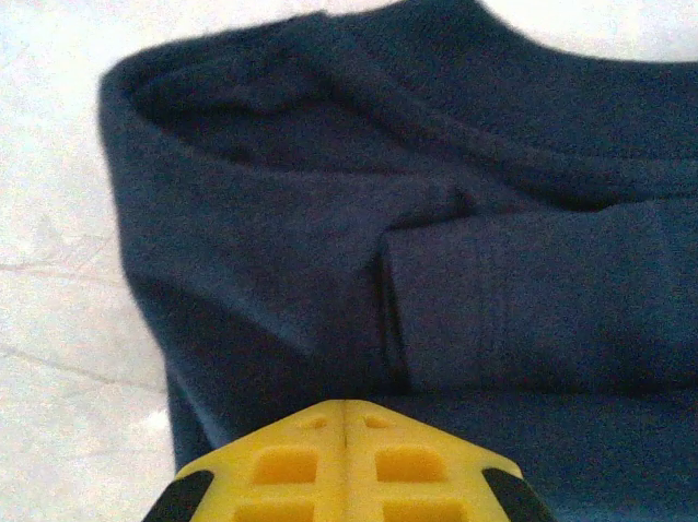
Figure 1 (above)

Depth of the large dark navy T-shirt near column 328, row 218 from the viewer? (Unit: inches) 3.7 inches.
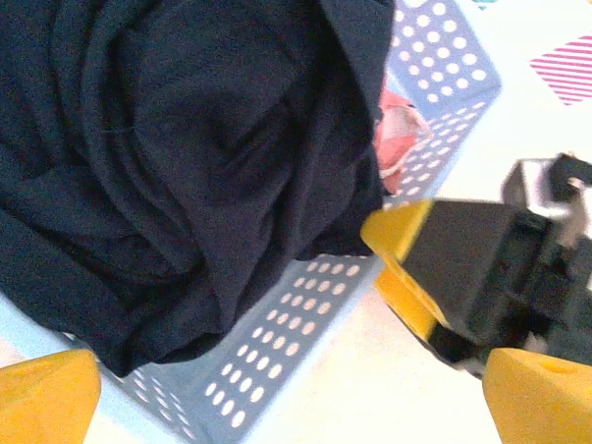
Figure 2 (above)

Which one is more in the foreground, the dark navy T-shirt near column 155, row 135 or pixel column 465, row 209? The dark navy T-shirt near column 155, row 135.
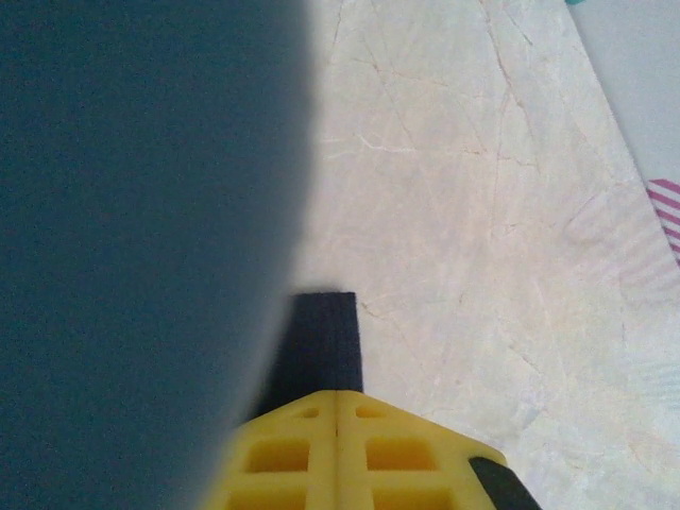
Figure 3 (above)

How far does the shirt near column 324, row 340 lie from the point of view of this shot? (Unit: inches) 4.2 inches.
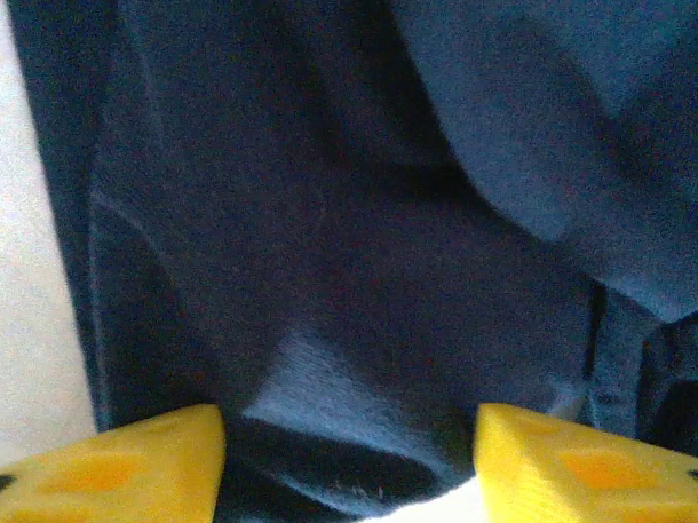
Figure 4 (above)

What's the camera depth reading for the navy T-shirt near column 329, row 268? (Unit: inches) 3.4 inches.
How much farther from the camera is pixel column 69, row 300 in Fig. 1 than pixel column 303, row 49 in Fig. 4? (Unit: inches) 0.8 inches.
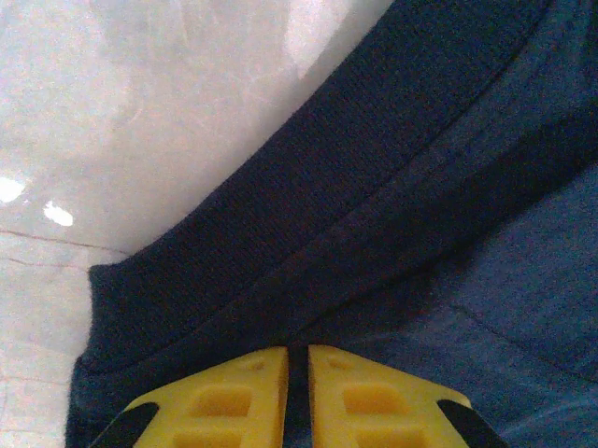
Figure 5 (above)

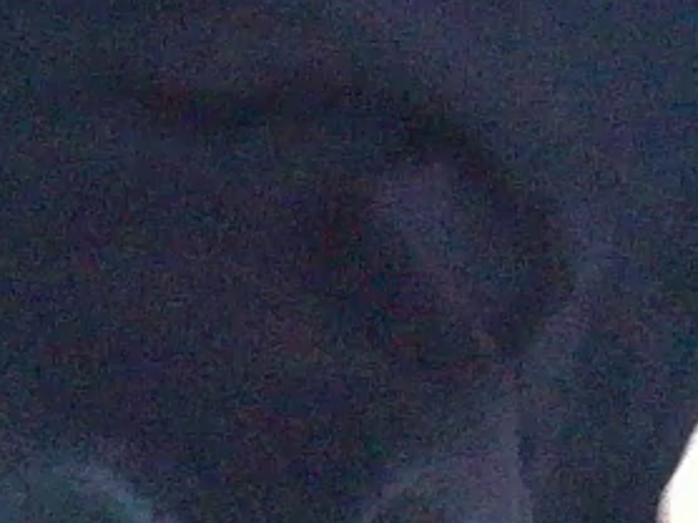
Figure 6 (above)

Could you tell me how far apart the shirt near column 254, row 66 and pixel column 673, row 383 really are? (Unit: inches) 4.1 inches.
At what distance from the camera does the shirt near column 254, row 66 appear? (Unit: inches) 7.0 inches.
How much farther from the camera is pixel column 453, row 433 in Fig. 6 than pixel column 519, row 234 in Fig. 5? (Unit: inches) 3.6 inches.
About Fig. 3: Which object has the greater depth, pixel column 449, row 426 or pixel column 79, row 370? Pixel column 449, row 426.
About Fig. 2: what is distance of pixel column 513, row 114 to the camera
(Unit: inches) 17.1 inches.
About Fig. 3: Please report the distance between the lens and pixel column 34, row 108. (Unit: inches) 2.9 inches.
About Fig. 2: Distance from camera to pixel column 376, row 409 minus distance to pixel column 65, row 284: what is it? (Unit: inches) 6.2 inches.
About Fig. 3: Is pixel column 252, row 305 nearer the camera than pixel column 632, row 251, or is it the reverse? Pixel column 252, row 305.
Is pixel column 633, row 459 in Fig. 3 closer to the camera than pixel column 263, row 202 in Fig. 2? No.
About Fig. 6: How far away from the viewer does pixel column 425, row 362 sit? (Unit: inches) 7.2 inches.
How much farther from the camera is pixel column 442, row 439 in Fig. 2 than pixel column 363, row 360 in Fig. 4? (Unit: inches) 10.1 inches.
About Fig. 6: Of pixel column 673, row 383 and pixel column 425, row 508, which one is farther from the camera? Pixel column 673, row 383.
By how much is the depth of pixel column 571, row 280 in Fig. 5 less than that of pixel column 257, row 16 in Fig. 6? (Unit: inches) 3.1 inches.
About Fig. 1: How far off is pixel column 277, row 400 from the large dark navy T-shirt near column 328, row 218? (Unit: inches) 1.7 inches.
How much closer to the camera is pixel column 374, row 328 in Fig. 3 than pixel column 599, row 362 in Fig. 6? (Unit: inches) 3.3 inches.
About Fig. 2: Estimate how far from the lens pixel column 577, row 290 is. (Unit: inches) 6.3 inches.
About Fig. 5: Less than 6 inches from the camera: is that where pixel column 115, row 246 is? Yes.
